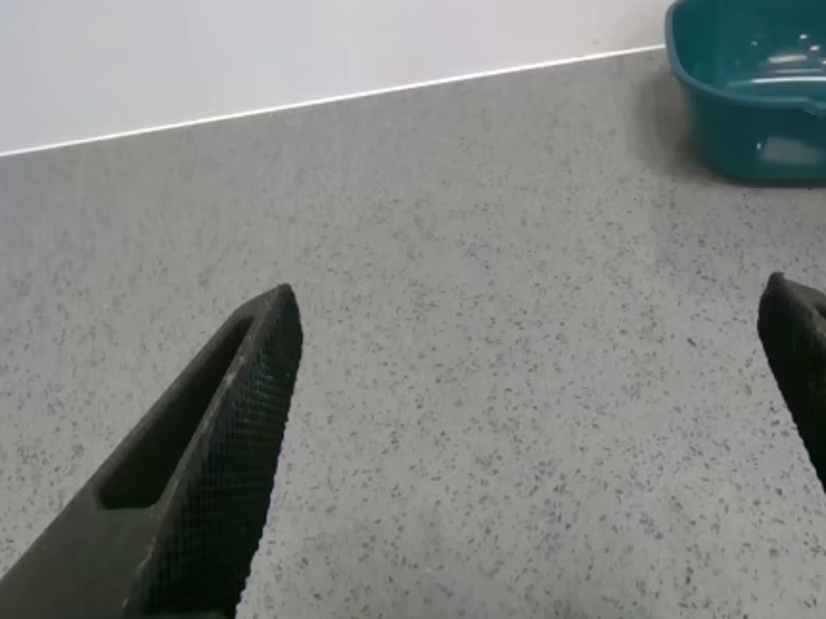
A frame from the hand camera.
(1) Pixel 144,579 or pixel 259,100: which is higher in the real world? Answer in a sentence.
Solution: The one that's higher is pixel 144,579.
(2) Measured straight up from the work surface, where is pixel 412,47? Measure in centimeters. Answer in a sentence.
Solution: Measured up from the work surface, pixel 412,47 is at 4.6 cm.
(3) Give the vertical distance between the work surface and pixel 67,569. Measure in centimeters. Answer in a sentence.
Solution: Pixel 67,569 is 20.5 cm above the work surface.
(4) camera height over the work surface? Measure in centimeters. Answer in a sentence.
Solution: The camera is 26.6 cm above the work surface.
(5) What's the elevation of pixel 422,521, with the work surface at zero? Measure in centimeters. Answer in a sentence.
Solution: Measured up from the work surface, pixel 422,521 is at 0.0 cm.
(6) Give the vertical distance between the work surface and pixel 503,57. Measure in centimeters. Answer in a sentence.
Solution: Measured up from the work surface, pixel 503,57 is at 2.3 cm.
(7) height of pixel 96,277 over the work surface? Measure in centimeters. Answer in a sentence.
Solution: Measured up from the work surface, pixel 96,277 is at 0.0 cm.
